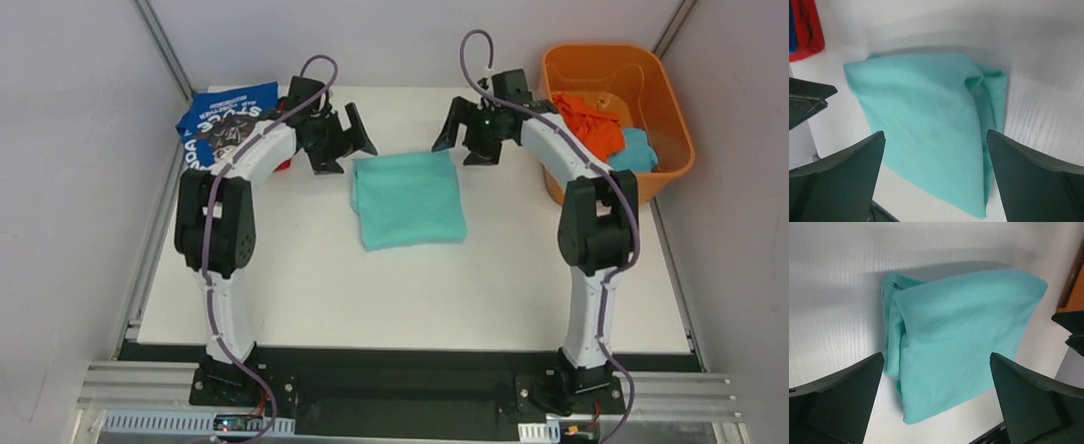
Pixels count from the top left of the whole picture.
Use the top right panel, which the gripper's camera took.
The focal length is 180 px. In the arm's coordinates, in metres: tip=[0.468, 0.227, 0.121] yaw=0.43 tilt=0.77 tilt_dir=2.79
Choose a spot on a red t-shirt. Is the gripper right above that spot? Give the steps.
Red t-shirt: pixel (805, 32)
Going straight down, the gripper lands at: (977, 105)
Offset right in the image ≈ -0.387 m
Offset up in the image ≈ 0.098 m
Image right, in the arm's axes = (cos(yaw), sin(yaw)) = (cos(0.43), sin(0.43)) = (0.909, 0.417)
Image up, in the arm's axes = (-sin(yaw), cos(yaw)) = (-0.417, 0.909)
Move = offset right × image right + offset up × image up = -0.387 × (0.909, 0.417) + 0.098 × (-0.417, 0.909) = (-0.393, -0.072) m
Target = tip + move = (0.468, 0.227) + (-0.393, -0.072) = (0.075, 0.155) m
Distance to move = √((-0.393)² + (-0.072)²) = 0.400 m
Lined up (within 0.02 m)? 0.400 ≥ 0.02, so no
